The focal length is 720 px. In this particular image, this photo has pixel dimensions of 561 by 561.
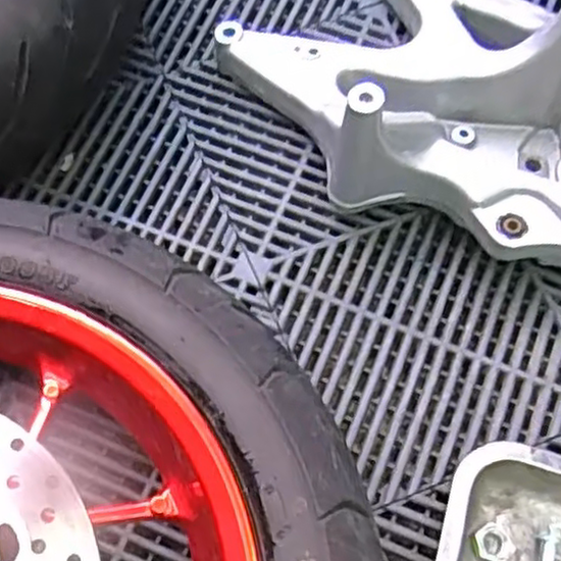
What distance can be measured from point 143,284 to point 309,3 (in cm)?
36.6

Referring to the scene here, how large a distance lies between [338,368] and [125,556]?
0.664 ft

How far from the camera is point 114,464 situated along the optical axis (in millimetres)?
489

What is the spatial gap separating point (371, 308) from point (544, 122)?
8.10 inches

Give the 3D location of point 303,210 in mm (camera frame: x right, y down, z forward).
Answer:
(16, -52, 588)

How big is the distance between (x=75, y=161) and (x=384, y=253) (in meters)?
0.256

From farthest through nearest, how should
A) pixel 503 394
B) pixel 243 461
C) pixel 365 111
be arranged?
1. pixel 503 394
2. pixel 365 111
3. pixel 243 461

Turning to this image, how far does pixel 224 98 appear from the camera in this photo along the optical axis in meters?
0.625

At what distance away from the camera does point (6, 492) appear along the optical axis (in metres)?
0.343

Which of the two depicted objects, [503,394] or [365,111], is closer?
[365,111]

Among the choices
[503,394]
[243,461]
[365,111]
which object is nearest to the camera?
[243,461]

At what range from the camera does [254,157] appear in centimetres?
60.6

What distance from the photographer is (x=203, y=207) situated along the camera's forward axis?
0.583 m

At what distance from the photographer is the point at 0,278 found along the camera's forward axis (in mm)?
422

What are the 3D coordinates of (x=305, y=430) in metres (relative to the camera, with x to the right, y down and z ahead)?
(0.013, 0.083, 0.389)

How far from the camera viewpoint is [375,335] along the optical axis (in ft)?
1.794

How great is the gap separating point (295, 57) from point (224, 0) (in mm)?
120

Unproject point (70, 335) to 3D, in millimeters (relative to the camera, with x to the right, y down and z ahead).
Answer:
(-124, 33, 417)

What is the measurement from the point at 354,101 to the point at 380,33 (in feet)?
0.739

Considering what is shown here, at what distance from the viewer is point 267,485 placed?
0.376 metres

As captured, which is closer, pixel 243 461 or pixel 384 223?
pixel 243 461

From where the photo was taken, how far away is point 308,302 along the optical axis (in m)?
0.551
